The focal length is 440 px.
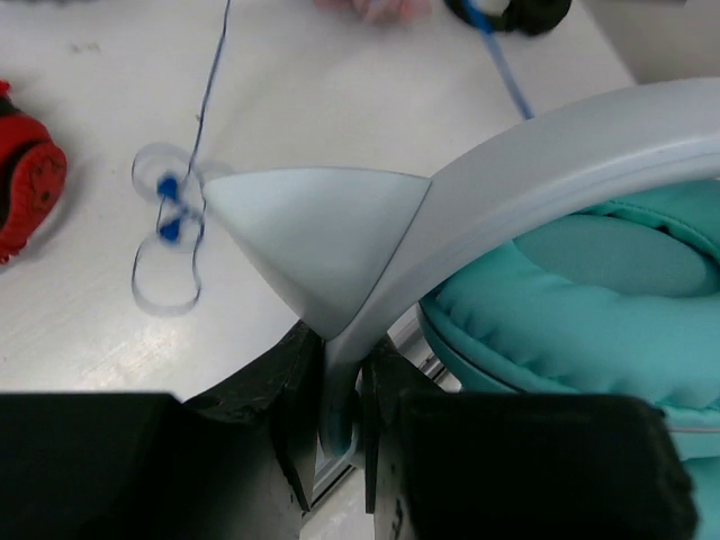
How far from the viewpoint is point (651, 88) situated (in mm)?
81

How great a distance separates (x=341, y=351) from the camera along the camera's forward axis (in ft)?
0.35

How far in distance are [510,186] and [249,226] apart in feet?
0.20

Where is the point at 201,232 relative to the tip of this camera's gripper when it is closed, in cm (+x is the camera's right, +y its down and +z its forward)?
(-13.7, -5.4, 25.0)

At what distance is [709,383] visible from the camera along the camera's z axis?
92 mm

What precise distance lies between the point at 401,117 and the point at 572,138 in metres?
0.42

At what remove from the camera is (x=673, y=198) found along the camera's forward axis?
105 millimetres

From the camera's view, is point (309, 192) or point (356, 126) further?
point (356, 126)

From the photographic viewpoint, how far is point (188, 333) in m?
0.39

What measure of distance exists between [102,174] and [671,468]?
1.435ft

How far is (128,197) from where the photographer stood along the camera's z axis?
0.38 metres

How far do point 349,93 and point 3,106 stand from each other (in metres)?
0.29

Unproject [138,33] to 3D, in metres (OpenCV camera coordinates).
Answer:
(-0.204, -0.222, 0.403)

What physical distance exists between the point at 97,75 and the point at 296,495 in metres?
0.43

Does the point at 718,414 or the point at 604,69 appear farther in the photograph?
the point at 604,69

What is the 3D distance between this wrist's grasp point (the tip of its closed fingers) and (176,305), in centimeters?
28.2

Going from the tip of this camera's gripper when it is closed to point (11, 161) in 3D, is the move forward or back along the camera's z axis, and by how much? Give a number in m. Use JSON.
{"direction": "forward", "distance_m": 0.148}

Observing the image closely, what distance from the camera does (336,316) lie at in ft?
0.34

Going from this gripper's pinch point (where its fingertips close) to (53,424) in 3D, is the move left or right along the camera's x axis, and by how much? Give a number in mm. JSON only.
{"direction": "left", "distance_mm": 17}

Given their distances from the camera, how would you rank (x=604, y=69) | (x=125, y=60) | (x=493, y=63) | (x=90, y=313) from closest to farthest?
(x=90, y=313) → (x=125, y=60) → (x=493, y=63) → (x=604, y=69)

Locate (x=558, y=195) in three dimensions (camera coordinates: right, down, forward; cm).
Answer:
(3.5, -1.4, 7.7)

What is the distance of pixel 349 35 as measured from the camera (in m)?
0.47

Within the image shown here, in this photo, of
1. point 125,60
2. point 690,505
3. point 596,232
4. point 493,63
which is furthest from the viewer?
point 493,63

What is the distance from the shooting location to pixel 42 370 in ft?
1.14

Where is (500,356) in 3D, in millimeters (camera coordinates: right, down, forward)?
(33, 19, 102)

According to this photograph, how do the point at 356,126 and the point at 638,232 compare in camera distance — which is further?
the point at 356,126

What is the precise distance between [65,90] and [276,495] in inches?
17.23
